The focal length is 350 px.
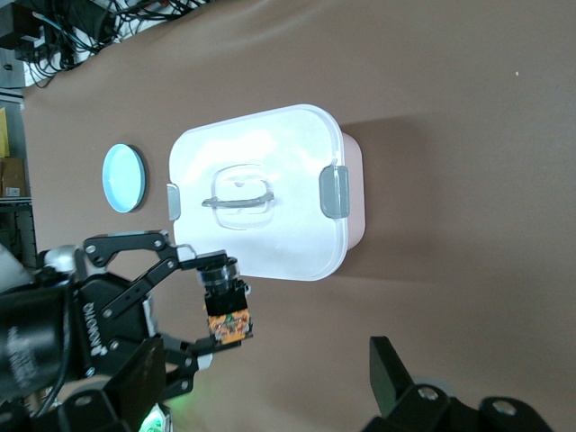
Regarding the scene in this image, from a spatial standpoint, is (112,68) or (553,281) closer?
(553,281)

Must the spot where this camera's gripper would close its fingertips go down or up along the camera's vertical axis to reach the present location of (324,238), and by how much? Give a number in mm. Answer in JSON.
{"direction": "up", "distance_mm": 32}

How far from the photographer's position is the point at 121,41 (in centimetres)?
91.2

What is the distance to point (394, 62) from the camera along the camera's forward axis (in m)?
0.53

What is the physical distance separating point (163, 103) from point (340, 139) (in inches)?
22.54

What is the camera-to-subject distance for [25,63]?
46.96 inches

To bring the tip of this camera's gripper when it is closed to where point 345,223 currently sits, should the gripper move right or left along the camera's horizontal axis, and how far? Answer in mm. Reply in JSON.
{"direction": "right", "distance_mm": 80}

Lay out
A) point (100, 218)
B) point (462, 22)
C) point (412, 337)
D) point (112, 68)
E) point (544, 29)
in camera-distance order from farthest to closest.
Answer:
point (100, 218) → point (112, 68) → point (412, 337) → point (462, 22) → point (544, 29)

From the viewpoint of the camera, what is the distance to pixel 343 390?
62.8 cm

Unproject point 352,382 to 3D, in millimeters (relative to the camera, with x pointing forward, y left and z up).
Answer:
(618, -111, -293)

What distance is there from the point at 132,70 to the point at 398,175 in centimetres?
74.4

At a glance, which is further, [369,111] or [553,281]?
[369,111]

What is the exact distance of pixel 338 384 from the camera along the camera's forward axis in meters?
0.63

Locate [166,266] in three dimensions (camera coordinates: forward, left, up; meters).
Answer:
(0.275, 0.098, -0.039)

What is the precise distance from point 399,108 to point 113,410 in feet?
1.75

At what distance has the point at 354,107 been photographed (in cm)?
57.4

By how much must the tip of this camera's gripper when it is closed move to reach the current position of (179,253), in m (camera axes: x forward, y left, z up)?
(0.114, 0.077, 0.031)

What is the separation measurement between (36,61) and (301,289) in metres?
1.18

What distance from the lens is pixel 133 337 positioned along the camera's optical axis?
0.28m

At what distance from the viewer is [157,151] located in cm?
86.5

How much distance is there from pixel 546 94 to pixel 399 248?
0.916 ft

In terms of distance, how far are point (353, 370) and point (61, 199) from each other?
109.7 centimetres

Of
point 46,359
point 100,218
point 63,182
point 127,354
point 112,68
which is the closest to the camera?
point 46,359

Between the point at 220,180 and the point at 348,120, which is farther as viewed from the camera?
the point at 348,120

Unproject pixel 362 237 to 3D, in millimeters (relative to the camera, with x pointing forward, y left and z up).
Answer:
(564, -117, -32)

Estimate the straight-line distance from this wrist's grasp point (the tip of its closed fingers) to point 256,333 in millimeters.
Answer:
602

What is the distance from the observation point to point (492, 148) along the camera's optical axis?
0.47 meters
